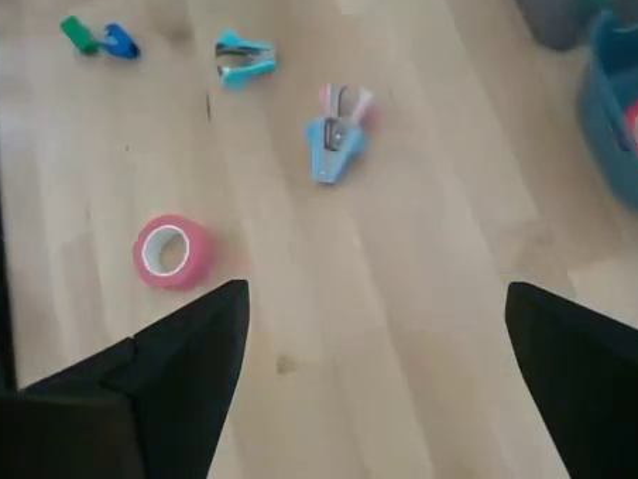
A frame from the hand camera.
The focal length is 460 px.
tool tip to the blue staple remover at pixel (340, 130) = 11.4 inches
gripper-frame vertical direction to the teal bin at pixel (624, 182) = down
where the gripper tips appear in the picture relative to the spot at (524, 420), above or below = above
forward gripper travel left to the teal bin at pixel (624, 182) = 8.4 inches
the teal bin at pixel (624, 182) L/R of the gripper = right
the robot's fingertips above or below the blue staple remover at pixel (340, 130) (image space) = below
